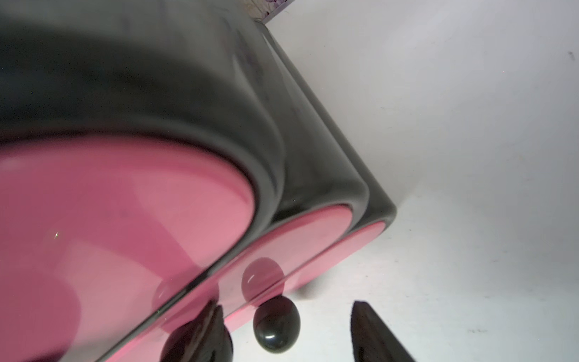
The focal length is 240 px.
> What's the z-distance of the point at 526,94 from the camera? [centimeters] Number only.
13.7
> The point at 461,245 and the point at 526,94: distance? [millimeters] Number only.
87
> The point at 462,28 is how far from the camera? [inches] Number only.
6.4
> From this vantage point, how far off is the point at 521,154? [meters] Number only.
0.133
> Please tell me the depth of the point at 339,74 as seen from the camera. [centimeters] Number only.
20.5
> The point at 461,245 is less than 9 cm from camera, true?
No.
